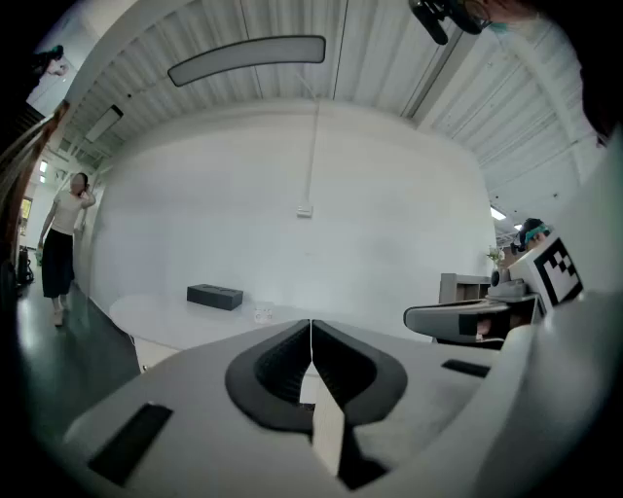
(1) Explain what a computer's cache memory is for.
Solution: It keeps frequently used data close to the processor so it can be accessed faster.
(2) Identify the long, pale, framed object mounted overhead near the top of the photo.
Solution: A ceiling light
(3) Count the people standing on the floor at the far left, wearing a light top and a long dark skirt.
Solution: One person
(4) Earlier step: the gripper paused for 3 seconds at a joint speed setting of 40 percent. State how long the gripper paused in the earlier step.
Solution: 3 seconds
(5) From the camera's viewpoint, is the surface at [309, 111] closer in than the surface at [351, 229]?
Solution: no
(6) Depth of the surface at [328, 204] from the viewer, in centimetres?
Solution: roughly 91.5 centimetres
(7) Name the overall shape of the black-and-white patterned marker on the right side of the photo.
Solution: Square
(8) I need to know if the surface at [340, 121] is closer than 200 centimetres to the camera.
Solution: yes
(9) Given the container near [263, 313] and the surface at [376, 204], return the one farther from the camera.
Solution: the surface at [376, 204]
